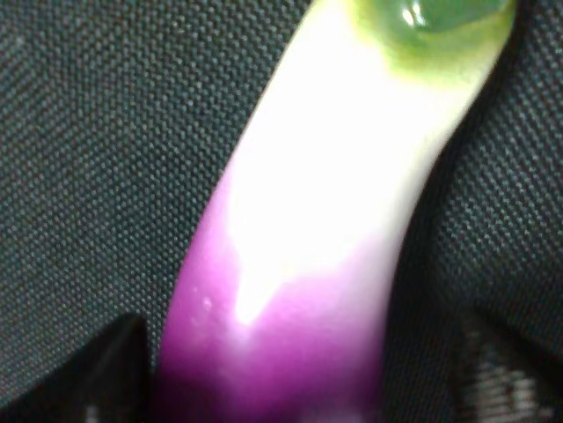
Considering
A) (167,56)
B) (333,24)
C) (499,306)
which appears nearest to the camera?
(333,24)

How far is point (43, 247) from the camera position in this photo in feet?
0.429

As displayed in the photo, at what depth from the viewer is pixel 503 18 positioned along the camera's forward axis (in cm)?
8.3

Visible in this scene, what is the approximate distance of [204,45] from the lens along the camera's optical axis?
10.6 centimetres

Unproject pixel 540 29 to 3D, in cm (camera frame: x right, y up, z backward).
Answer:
(4.8, 3.4, -10.1)

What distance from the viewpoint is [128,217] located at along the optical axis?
0.125 meters

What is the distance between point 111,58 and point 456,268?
0.088 meters

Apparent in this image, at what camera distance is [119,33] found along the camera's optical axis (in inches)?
4.20

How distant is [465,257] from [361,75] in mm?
60

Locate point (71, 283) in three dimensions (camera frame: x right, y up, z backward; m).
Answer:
(-0.053, -0.018, -0.135)

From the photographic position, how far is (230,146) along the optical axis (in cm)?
11.6

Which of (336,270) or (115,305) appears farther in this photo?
(115,305)

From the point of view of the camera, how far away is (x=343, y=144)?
0.085 metres

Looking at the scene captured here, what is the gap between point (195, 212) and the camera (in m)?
0.123

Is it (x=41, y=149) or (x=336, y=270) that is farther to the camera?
(x=41, y=149)

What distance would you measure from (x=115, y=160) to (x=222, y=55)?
1.33 inches

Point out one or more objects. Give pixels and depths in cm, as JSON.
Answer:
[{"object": "eggplant", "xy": [299, 220], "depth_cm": 8.7}]

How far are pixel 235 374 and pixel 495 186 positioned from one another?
68 millimetres
